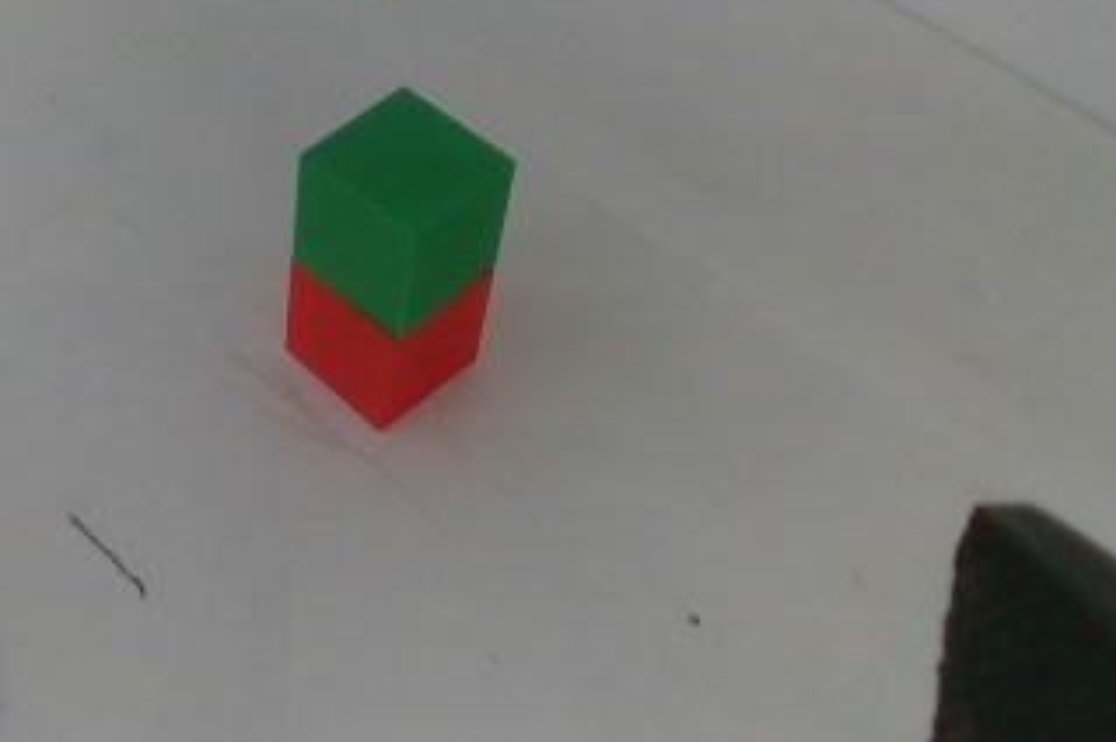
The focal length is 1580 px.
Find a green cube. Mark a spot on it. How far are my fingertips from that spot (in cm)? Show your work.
Where the fingertips would meet: at (480, 604), depth: about 11.9 cm
Green cube: at (404, 180), depth: about 49.8 cm
Forward = object depth - fingertip depth = 49.8 - 11.9 = 37.9 cm
Right of the fingertips: about -0.3 cm
Down from the fingertips: about -3.2 cm
Straight-line distance = sqrt(forward^2 + right^2 + down^2) = sqrt(37.9^2 + (-0.3)^2 + (-3.2)^2) = 38.0 cm
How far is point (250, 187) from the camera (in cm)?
63.4
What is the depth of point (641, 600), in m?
0.525
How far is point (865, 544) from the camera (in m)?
0.549
